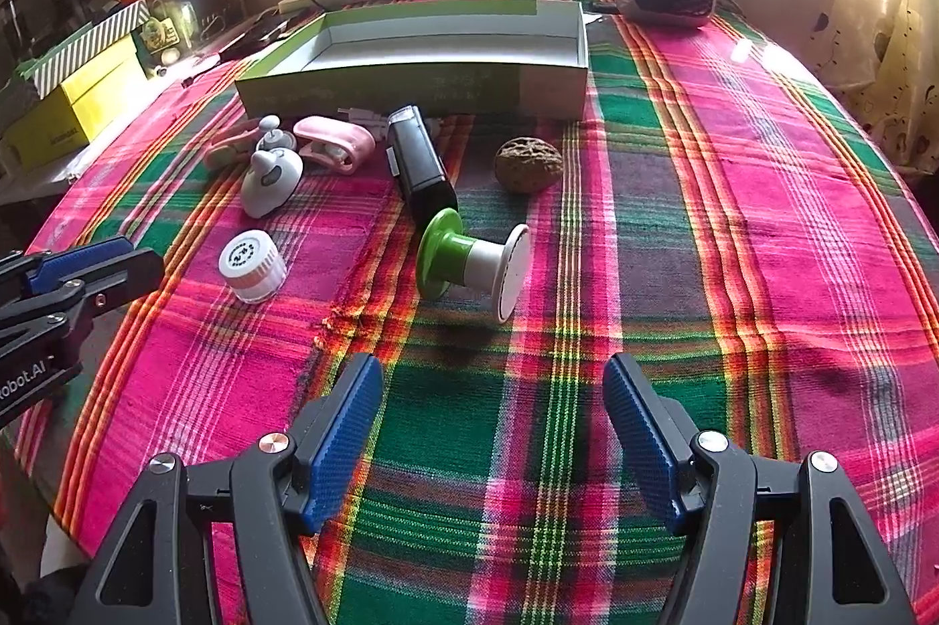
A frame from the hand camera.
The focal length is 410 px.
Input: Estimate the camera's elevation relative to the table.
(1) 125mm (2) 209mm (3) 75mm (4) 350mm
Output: 1
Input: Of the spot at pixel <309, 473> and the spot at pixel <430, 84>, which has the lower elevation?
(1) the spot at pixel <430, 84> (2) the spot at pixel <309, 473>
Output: 1
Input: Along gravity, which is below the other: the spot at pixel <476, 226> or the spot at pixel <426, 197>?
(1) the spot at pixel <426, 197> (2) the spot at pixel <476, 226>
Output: 2
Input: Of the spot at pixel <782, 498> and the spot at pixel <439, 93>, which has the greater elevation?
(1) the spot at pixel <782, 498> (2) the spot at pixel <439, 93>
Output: 1
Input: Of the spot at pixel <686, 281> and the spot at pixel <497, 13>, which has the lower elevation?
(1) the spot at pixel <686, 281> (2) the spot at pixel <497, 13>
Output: 1
